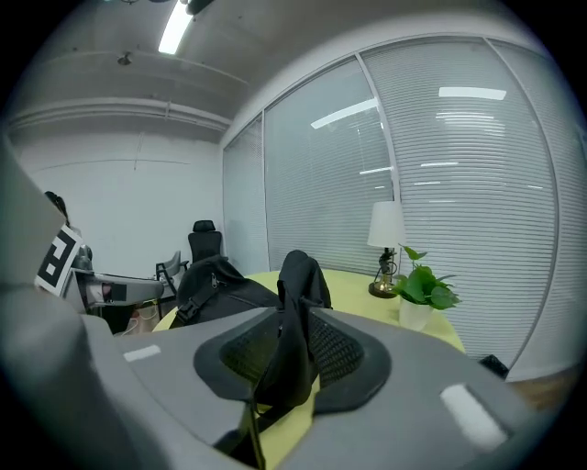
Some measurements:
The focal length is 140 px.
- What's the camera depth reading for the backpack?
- 0.3m
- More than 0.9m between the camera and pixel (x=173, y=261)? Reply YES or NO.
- YES
